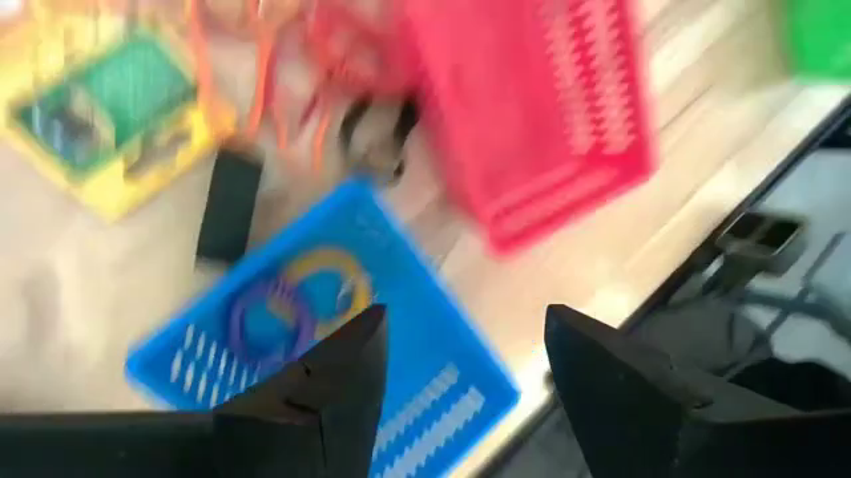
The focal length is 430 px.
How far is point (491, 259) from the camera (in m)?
0.279
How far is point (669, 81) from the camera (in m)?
0.307
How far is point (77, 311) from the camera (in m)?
0.191
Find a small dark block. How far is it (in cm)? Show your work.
Pixel: (229, 206)
Edge pixels: (217, 268), (242, 151)
Apparent span = √((242 - 217)² + (268 - 151)²) = 120 px
Actual span ≈ 5.4 cm
Depth = focal length × actual span / apparent span = 430 × 5.4 / 120 = 19.4 cm
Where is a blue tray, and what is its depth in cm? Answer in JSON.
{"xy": [414, 331], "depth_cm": 26.4}
